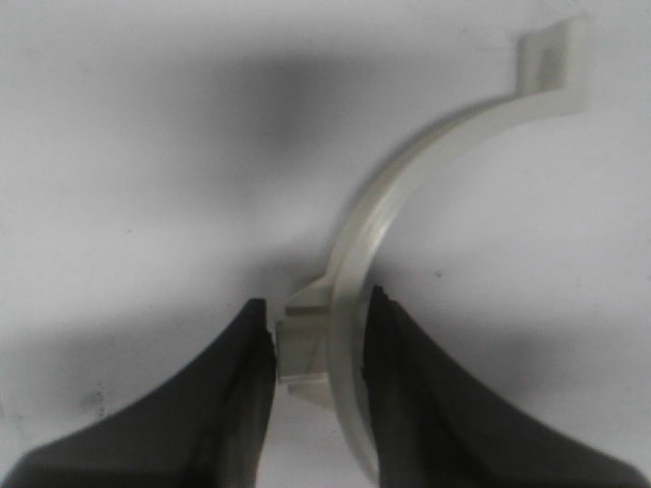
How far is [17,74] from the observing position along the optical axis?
0.381 feet

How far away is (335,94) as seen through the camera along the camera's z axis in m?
0.13

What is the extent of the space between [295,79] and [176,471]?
0.10 metres

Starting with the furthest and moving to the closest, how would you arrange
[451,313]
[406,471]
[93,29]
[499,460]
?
[451,313] > [93,29] > [406,471] > [499,460]

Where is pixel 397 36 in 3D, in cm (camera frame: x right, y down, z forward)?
(1.8, -4.7, 12.7)

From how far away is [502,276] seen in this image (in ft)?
0.47

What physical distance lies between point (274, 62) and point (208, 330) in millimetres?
71

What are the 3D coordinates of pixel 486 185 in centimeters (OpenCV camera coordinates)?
(4.4, -1.0, 13.7)

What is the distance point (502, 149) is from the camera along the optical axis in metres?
0.14

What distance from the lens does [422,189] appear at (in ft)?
0.44

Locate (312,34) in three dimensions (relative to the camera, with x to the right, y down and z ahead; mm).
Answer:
(-3, -47, 125)

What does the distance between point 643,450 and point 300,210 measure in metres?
0.13

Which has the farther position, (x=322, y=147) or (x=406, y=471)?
(x=322, y=147)

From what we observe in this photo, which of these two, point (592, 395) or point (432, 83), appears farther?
point (592, 395)

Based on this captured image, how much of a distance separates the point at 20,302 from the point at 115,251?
2.6cm

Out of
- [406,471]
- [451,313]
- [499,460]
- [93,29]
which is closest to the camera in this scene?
[499,460]

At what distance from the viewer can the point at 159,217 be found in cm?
12.6

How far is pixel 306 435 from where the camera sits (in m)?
0.14

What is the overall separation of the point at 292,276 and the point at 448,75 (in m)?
0.07

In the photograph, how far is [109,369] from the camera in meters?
0.13

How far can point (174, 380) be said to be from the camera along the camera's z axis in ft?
0.27

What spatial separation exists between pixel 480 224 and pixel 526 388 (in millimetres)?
53

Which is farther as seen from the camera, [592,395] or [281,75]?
[592,395]
